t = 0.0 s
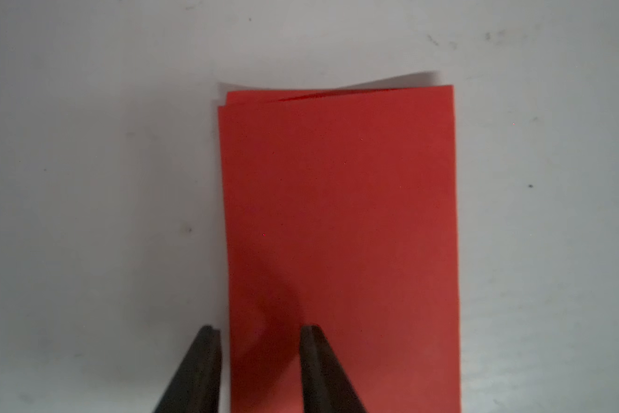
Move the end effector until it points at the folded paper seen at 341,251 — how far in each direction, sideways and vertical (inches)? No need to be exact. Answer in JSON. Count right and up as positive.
{"right_in": 1, "up_in": 1}

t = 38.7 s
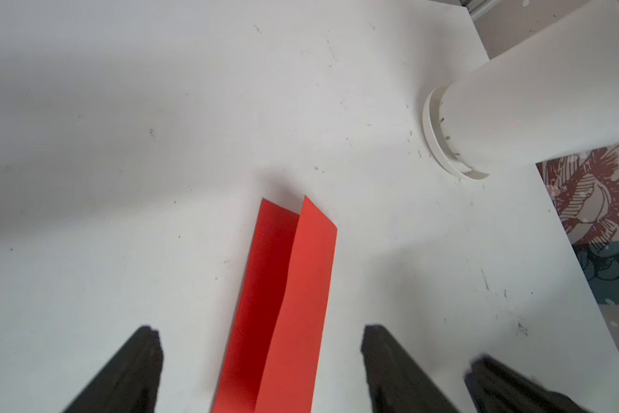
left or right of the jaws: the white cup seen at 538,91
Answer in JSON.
{"value": "right"}

